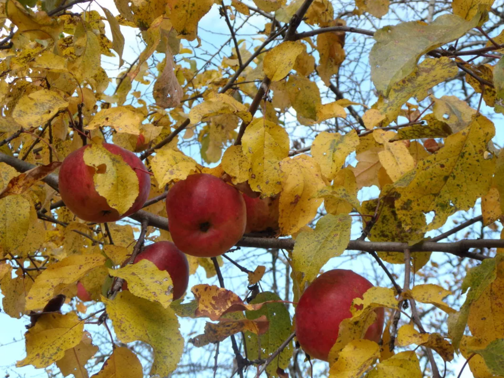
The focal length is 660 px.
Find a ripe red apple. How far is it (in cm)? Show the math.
Location: (86, 191)
Edges: (59, 187), (150, 184)
Apparent size = √((150 − 59)² + (187 − 184)²) = 91 px
Physical size ≈ 7.4 cm
Distance from the camera = focal length × physical size / apparent size = 660 × 7.4 / 91 = 53.7 cm
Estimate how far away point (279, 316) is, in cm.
60.0
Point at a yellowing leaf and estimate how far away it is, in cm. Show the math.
Location: (449, 176)
Edges: (402, 223), (494, 129)
Apparent size = √((494 − 402)² + (223 − 129)²) = 132 px
Physical size ≈ 9.3 cm
Distance from the camera = focal length × physical size / apparent size = 660 × 9.3 / 132 = 46.5 cm
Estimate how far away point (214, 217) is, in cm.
54.0
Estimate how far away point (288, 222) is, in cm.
52.5
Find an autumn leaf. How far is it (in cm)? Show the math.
Location: (60, 277)
Edges: (27, 300), (100, 254)
Apparent size = √((100 − 27)² + (300 − 254)²) = 86 px
Physical size ≈ 6.5 cm
Distance from the camera = focal length × physical size / apparent size = 660 × 6.5 / 86 = 49.9 cm
